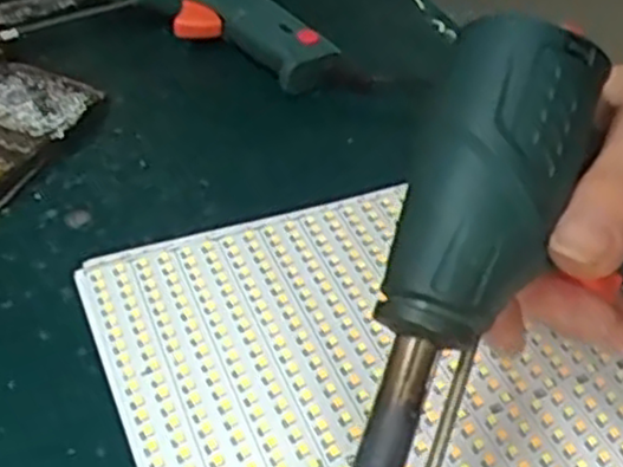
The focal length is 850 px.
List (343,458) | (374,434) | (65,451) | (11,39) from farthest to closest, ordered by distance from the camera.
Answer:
(11,39), (65,451), (343,458), (374,434)

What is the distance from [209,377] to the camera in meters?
0.302

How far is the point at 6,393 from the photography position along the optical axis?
328 millimetres

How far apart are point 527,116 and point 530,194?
0.065ft

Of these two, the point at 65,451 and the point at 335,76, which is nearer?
the point at 65,451

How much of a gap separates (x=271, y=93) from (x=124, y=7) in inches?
4.20

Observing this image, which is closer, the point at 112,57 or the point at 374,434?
the point at 374,434

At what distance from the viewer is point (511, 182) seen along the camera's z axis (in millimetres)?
211

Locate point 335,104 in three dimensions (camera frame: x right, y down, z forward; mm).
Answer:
(13, -72, 476)

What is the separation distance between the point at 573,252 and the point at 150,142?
0.940 ft

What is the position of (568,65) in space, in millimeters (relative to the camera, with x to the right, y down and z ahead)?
(66, -43, 217)

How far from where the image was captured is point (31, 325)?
13.94 inches

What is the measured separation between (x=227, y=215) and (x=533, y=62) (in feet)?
0.737

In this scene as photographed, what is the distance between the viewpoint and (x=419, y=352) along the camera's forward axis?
214 millimetres

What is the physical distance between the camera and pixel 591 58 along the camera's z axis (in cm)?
22.0

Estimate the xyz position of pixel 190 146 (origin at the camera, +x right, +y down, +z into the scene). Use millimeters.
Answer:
(-63, -46, 451)

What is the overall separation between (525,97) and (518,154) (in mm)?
15

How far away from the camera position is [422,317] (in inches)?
8.26

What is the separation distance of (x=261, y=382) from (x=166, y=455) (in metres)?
0.042

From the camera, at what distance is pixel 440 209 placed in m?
0.218

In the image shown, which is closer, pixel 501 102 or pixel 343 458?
pixel 501 102

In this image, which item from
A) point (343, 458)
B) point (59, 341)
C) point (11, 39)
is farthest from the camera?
point (11, 39)

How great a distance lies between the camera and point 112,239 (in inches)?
15.66
